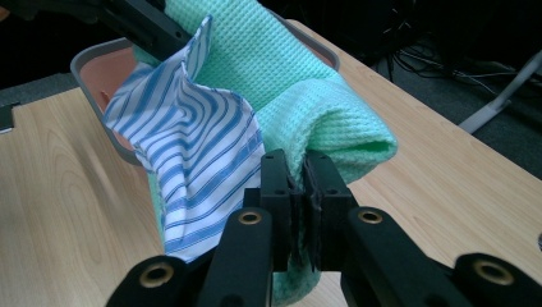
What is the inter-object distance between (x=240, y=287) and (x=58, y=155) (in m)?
0.38

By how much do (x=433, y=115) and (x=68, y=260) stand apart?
495 millimetres

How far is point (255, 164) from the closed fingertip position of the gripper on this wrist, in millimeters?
19

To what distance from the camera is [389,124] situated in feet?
1.33

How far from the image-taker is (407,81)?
160.9cm

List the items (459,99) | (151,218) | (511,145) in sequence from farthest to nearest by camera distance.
(459,99)
(511,145)
(151,218)

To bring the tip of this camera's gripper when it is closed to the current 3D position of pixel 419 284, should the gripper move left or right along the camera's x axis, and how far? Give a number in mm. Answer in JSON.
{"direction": "right", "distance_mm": 17}

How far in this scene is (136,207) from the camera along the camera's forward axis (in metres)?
0.30

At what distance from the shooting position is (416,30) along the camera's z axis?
176.1 centimetres

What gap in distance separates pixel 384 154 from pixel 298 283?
5.3 cm

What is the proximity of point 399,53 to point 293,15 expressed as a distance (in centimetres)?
75.0

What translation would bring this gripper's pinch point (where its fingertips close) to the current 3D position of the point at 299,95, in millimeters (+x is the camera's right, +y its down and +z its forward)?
(3, -30, 0)

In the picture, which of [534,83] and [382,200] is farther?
[534,83]

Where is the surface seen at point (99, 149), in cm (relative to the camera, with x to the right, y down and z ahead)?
(-21.1, -0.5, 34.1)

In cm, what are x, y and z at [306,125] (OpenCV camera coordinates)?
(1.2, -0.9, 9.4)

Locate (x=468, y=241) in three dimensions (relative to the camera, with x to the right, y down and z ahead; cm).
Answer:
(21.5, 9.6, 30.0)

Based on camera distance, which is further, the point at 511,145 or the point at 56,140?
the point at 511,145

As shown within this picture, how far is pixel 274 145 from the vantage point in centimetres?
10.7

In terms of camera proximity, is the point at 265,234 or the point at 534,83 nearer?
the point at 265,234

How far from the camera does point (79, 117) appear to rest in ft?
1.22

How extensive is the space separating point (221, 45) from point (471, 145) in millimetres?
405

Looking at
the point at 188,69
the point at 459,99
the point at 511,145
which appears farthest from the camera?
the point at 459,99

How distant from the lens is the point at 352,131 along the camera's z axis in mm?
94

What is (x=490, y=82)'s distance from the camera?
1.61 meters

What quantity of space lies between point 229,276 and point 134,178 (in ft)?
1.00

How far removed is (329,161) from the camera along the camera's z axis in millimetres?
91

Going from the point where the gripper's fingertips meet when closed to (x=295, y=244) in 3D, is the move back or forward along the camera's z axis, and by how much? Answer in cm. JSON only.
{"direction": "back", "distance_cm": 2.8}
